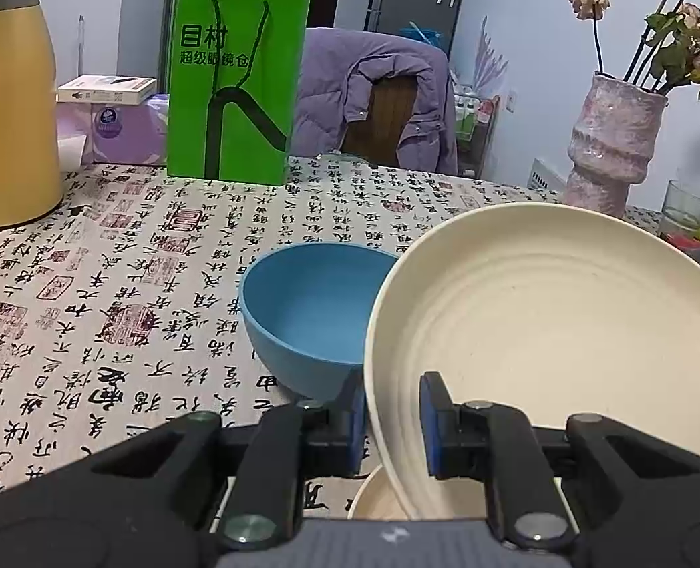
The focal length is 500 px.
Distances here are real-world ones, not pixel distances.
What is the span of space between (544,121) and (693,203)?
3.689ft

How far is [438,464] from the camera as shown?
10.0 cm

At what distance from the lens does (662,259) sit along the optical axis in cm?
21.2

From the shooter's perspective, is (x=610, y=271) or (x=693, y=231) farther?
(x=693, y=231)

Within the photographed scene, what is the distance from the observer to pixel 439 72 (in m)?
1.275

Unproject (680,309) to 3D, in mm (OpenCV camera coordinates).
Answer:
(160, 14, 205)

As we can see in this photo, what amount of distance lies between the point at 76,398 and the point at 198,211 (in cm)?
32.4

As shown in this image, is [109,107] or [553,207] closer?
[553,207]

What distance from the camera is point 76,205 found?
1.837ft

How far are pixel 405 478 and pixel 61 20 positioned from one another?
315.0 centimetres

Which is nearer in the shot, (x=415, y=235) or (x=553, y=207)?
(x=553, y=207)

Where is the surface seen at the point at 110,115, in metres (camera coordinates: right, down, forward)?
(-0.358, -0.241, 0.647)

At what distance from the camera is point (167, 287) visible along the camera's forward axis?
45.5 cm

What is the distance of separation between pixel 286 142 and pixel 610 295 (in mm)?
544

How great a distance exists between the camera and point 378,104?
4.268 ft

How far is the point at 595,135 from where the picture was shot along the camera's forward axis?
662 mm

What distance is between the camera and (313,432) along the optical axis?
10.1 centimetres
